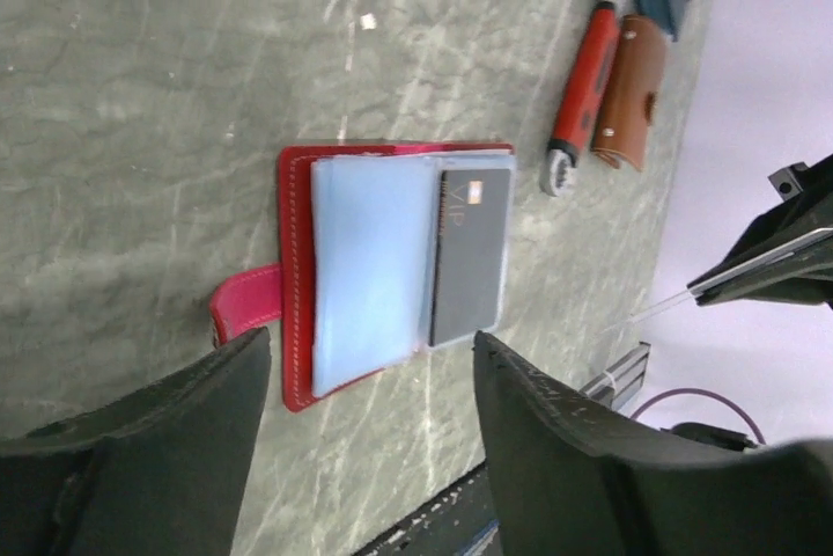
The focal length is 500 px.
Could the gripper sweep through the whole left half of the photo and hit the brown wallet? no
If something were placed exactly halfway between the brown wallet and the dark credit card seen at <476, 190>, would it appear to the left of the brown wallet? yes
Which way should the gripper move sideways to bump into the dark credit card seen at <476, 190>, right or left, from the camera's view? right
